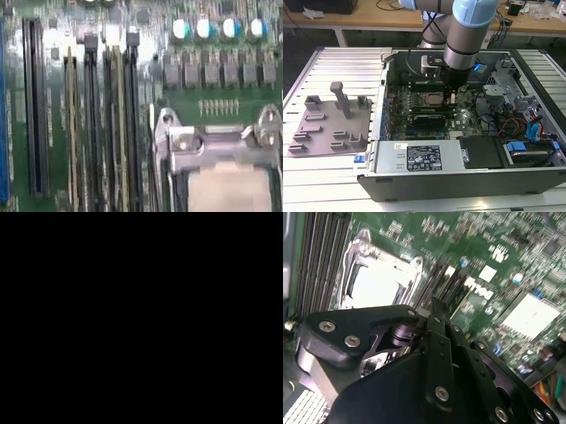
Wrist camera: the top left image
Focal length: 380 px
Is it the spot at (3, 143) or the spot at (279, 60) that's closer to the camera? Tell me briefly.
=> The spot at (3, 143).
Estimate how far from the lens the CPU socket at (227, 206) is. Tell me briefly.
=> Around 7.7 in.
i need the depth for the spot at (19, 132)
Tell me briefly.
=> Its depth is about 7.5 in.
